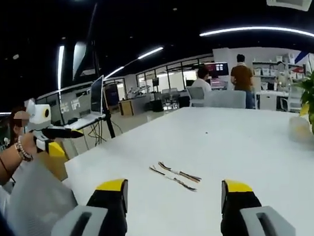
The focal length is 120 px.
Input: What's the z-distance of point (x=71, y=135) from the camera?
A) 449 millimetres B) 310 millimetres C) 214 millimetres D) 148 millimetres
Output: B) 310 millimetres
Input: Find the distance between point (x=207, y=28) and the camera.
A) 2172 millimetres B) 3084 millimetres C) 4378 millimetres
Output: B) 3084 millimetres
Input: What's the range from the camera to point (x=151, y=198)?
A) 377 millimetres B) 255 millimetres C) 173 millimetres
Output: B) 255 millimetres
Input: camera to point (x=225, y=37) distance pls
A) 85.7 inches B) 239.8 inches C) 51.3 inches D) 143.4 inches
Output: D) 143.4 inches
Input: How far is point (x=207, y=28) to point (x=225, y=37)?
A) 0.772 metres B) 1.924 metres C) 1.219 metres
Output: C) 1.219 metres
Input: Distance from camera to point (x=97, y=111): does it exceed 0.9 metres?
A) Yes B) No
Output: B) No
